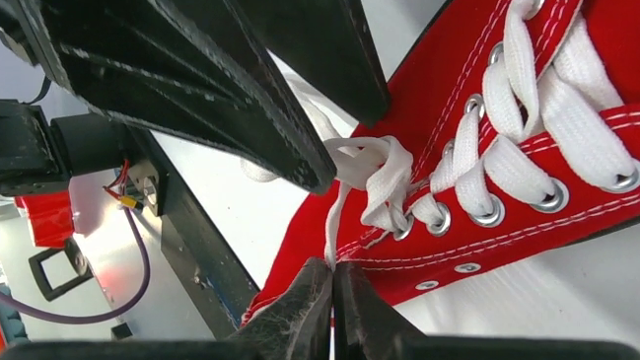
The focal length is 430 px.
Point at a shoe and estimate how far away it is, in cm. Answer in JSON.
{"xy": [569, 122], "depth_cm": 9.8}
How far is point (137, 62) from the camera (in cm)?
11.6
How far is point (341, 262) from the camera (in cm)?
14.6
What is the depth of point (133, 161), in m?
0.462
